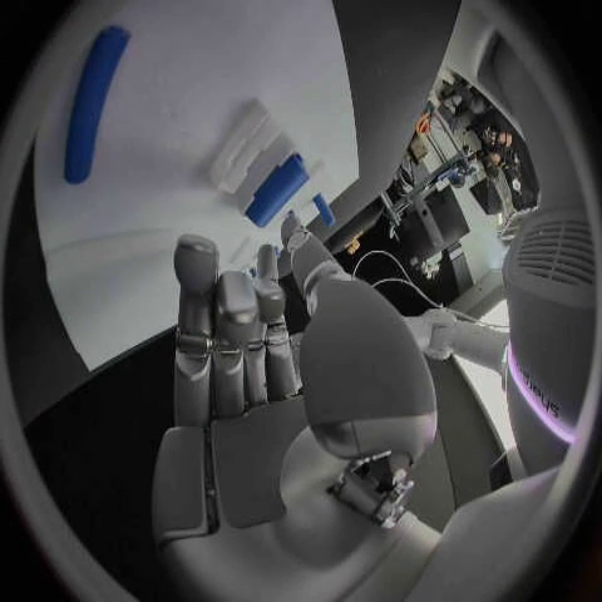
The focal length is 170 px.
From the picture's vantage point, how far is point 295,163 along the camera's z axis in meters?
0.113

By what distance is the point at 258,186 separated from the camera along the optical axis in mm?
128

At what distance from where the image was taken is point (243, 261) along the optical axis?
0.276 metres

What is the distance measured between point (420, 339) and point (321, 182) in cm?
41.3

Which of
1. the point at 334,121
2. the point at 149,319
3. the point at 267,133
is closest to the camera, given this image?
the point at 267,133

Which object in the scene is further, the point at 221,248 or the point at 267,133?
the point at 221,248

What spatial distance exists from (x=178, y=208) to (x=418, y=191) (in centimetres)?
123.0

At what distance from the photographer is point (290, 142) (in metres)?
0.107

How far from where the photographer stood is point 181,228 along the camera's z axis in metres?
0.121

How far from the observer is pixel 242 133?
0.084m

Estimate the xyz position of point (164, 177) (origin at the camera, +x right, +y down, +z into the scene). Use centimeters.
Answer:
(-8.1, -6.1, 7.4)

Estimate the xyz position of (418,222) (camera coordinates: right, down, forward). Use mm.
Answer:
(829, -430, 924)

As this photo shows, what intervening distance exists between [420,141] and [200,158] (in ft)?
4.719

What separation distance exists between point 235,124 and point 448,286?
3297 mm

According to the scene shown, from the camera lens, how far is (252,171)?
0.114 m

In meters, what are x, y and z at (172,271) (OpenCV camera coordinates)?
(-0.142, -0.027, 0.160)

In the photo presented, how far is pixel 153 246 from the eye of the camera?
108 mm

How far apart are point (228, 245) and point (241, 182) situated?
103 mm

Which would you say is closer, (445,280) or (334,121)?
(334,121)

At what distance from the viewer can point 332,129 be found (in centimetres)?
13.2

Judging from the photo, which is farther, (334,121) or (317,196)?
(317,196)

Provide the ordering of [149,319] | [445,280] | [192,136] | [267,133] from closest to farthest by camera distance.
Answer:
[192,136] < [267,133] < [149,319] < [445,280]

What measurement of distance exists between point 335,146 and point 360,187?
0.240 meters
